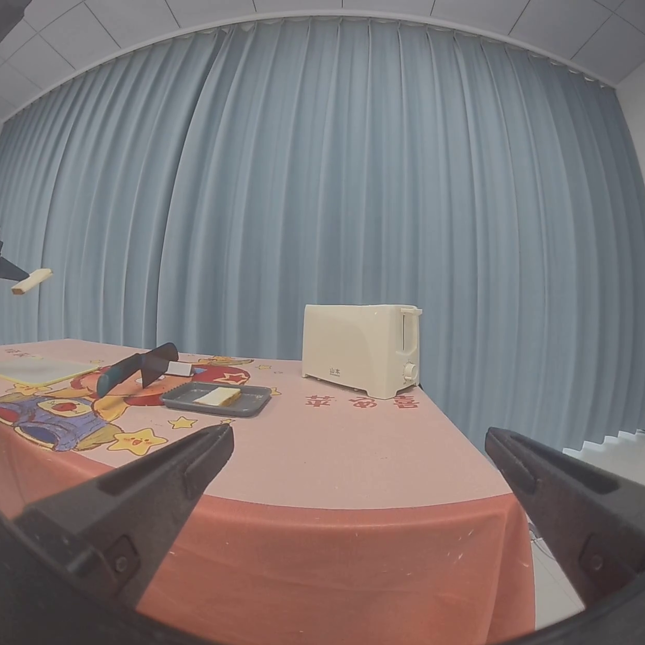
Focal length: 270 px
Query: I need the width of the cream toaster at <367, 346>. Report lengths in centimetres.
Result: The cream toaster at <367, 346>: about 15.0 centimetres.
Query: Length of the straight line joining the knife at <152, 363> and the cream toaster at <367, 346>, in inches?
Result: About 15.7 inches, straight-line.
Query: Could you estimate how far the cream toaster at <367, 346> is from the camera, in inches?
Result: Looks like 18.2 inches.
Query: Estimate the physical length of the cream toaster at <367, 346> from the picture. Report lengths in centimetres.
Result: About 23.9 centimetres.
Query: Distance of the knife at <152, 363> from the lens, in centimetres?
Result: The depth is 41.6 centimetres.
